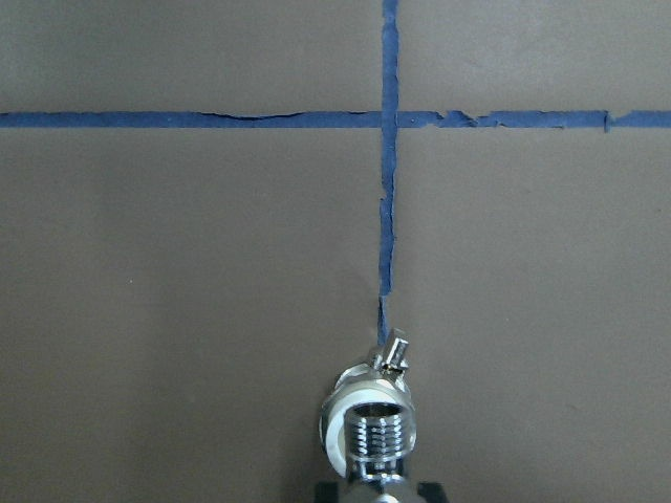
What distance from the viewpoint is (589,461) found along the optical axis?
0.906 ft

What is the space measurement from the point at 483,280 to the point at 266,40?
196 millimetres

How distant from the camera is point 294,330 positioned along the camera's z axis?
29.1 centimetres

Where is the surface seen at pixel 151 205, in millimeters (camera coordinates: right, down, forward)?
(-115, -27, 300)

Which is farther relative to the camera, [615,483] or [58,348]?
[58,348]

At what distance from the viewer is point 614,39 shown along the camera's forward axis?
283 millimetres

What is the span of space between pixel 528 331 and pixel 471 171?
0.326 feet

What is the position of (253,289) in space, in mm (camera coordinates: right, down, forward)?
(-51, 24, 293)

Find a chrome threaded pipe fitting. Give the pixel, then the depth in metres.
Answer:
(375, 433), 0.214 metres

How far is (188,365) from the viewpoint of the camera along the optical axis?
0.295 m

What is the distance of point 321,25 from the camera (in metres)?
0.296

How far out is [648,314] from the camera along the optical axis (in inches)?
10.89

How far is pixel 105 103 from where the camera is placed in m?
0.304

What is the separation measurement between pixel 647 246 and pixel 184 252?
0.895 ft

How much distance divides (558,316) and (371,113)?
162 millimetres

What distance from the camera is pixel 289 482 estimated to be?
287mm
